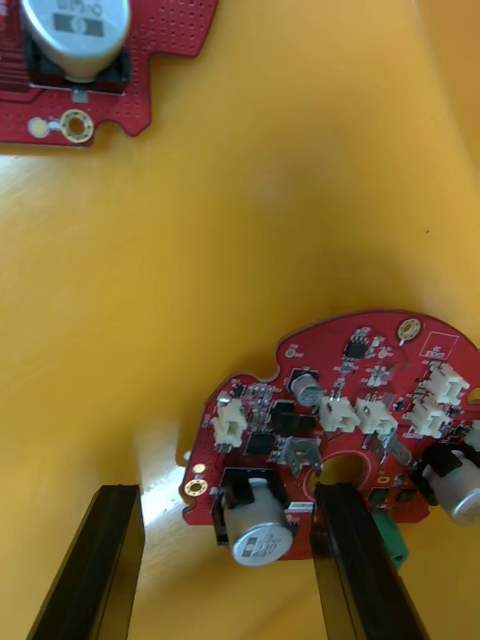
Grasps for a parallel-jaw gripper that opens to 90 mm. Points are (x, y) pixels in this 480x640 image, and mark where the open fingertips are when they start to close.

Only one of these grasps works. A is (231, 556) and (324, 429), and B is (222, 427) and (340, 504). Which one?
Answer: A

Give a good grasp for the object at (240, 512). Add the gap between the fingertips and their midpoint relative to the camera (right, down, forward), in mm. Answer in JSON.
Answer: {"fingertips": [[190, 451], [316, 519]], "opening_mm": 49, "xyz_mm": [8, 48, 104]}

